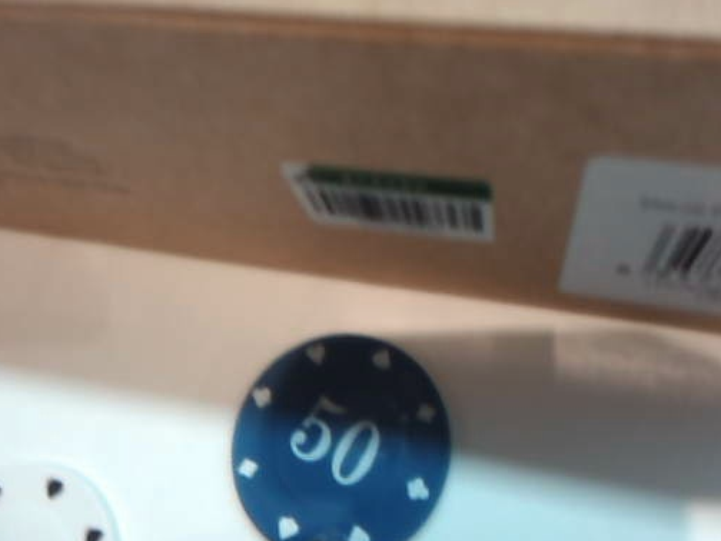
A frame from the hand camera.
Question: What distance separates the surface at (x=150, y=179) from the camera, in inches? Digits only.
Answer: 4.0

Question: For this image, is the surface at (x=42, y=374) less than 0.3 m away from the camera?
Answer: Yes.

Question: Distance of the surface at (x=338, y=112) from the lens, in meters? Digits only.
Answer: 0.073

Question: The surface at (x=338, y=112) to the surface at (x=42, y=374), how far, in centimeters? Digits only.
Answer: 9.1

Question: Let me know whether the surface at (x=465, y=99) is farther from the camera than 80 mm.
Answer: No.

